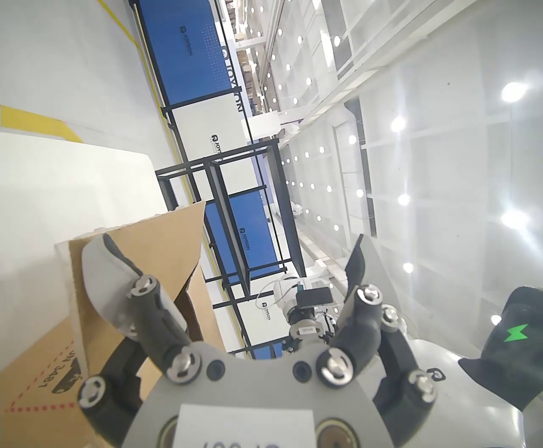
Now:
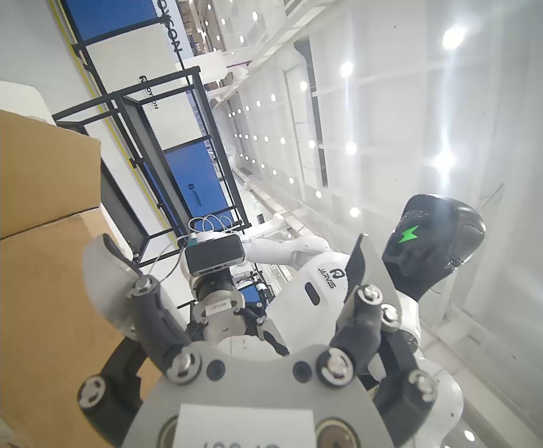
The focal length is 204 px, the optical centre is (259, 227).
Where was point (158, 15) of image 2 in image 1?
[232, 86]
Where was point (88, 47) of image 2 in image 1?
[173, 110]
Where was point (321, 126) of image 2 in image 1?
[371, 176]
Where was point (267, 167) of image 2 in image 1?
[312, 213]
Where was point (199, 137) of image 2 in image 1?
[255, 187]
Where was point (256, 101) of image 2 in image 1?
[305, 153]
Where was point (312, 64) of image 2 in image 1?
[361, 120]
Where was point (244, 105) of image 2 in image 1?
[293, 156]
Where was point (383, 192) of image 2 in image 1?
[443, 247]
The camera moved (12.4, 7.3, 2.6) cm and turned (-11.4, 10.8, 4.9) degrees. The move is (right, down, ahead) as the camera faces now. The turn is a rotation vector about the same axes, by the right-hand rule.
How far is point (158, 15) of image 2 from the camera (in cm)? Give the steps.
Same point in image 1: (232, 86)
Lens distortion: too large to triangulate
Depth ≈ 216.6 cm
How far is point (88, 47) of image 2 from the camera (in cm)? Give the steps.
Same point in image 1: (173, 110)
Lens distortion: too large to triangulate
Depth ≈ 210.4 cm
